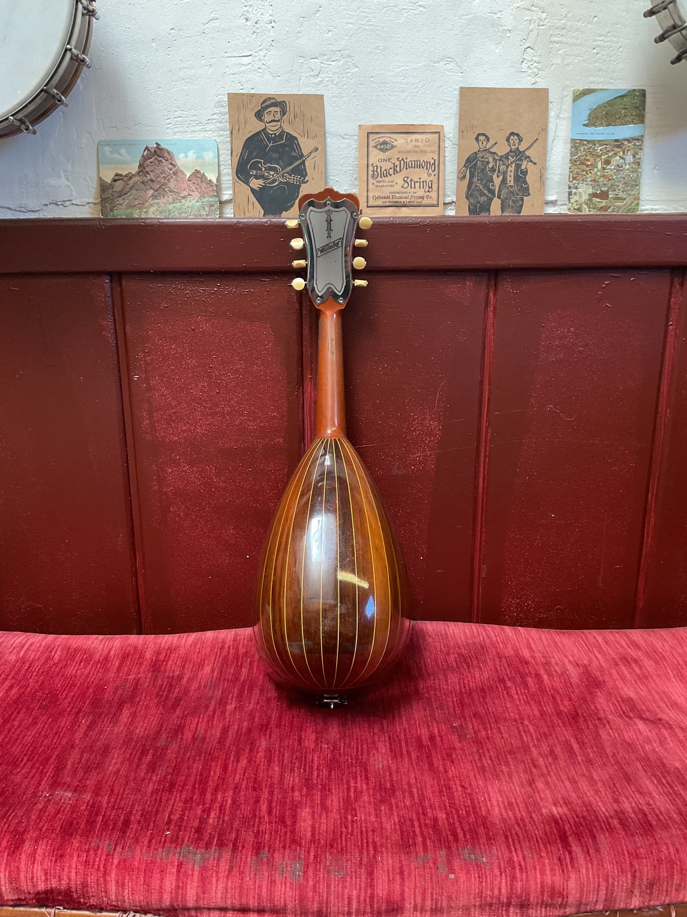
What's the span of the mandolin headstock along its longest direction? Reply in plain English.
Around 13.5 cm, longest side.
Determine whether the red wood panel @ (570, 444) or the mandolin neck is larger by longest dimension. Reply in plain English.
The red wood panel.
i need the depth for the mandolin headstock
Reply in plain English.
Estimated at 89.6 cm.
Planning a pinch grasp on the mandolin headstock: how wide is it? Reply in plain English.
About 8.2 cm, judging by the image.
Along its longest axis, how long is the red rock formation postcard @ (159, 178)? Reply in plain English.
close to 13.9 cm
What would you say the width of the mandolin neck is? Reply in plain English.
I'd say 2.9 cm.
